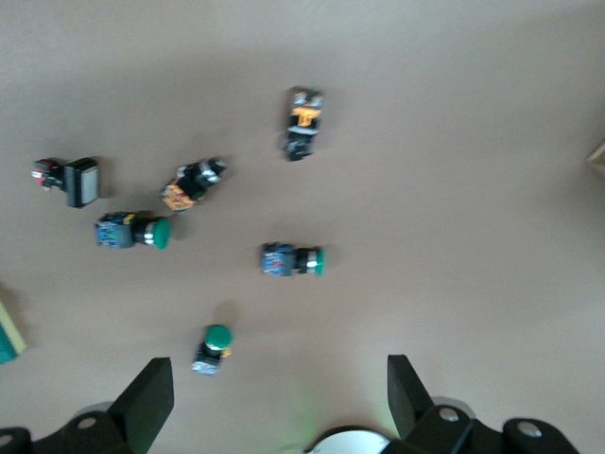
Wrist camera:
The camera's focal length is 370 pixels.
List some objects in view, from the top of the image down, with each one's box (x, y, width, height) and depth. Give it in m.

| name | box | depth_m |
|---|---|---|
| small toy figure | [285, 87, 38, 75] | 0.372 |
| small toy figure | [31, 158, 68, 50] | 0.392 |
| small toy figure | [162, 158, 65, 54] | 0.408 |
| small toy figure | [95, 212, 75, 38] | 0.428 |
| small toy figure | [261, 242, 64, 35] | 0.462 |
| small toy figure | [192, 324, 41, 51] | 0.517 |

